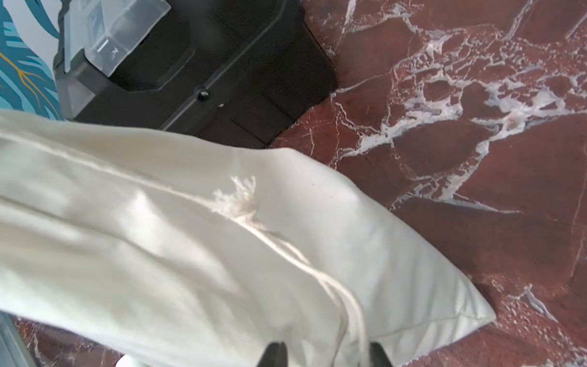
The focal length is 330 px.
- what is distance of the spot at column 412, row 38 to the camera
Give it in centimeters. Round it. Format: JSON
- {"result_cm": 31}
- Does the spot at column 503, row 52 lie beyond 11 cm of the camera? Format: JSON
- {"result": true}
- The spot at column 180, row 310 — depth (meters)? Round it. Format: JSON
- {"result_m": 0.12}
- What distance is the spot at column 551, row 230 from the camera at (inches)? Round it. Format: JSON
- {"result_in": 8}
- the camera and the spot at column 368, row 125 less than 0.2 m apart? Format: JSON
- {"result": false}
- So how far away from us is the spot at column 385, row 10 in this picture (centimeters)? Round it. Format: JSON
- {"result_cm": 34}
